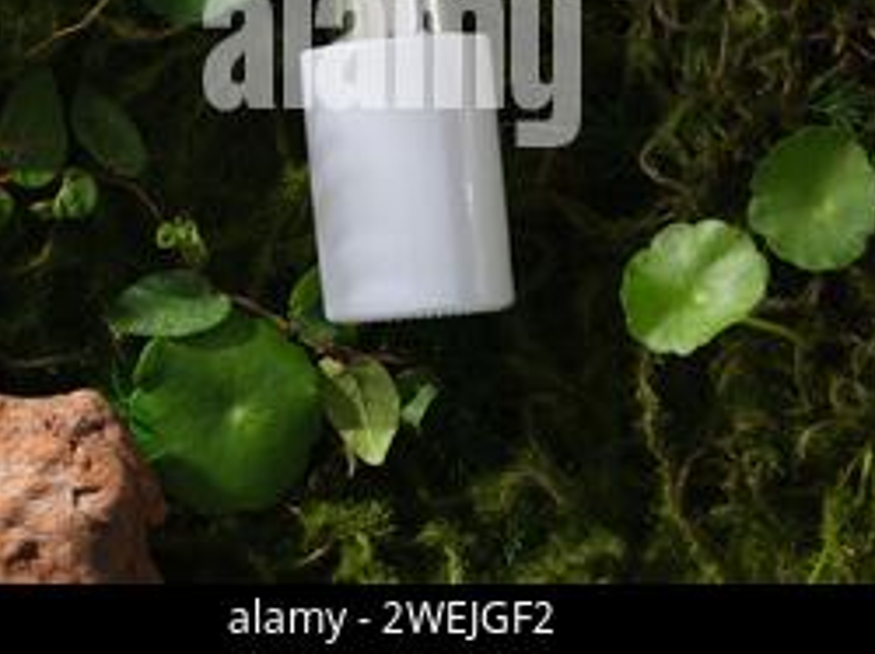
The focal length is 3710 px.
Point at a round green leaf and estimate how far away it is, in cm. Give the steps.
Location: (225, 414)
Endpoints: (225, 512), (232, 316)
Span in pixels = √((232 - 225)² + (512 - 316)²) = 196 px
Physical span ≈ 3.8 cm
Depth = focal length × physical span / span in pixels = 3710 × 3.8 / 196 = 71.9 cm
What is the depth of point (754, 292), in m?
0.719
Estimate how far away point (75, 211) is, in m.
0.725
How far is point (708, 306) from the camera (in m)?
0.720
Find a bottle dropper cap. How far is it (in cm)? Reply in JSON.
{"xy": [397, 141], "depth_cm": 70.5}
